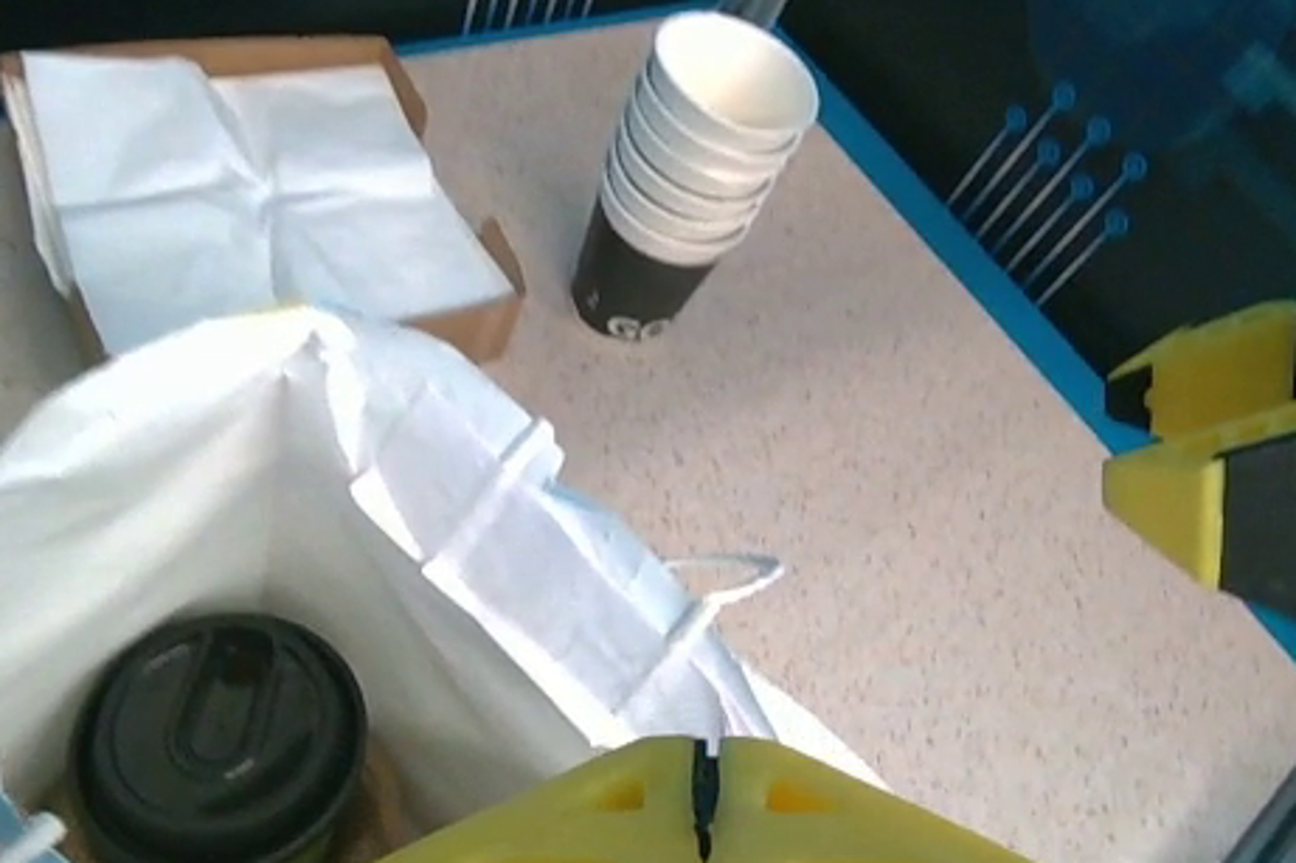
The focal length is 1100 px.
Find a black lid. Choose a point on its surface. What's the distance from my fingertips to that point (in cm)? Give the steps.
Where the fingertips would meet: pixel (706, 799), depth ≈ 9.3 cm
Black lid: pixel (220, 743), depth ≈ 33.8 cm
Forward = object depth - fingertip depth = 33.8 - 9.3 = 24.5 cm
Right of the fingertips ≈ -14.8 cm
Down from the fingertips ≈ 7.3 cm
Straight-line distance = sqrt(forward^2 + right^2 + down^2) = sqrt(24.5^2 + (-14.8)^2 + 7.3^2) = 29.5 cm
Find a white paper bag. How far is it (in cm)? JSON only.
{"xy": [307, 468], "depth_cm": 32.8}
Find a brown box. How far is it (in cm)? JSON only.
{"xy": [327, 49], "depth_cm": 64.4}
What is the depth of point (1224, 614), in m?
0.728
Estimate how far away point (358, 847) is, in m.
0.420
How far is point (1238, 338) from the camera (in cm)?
34.1
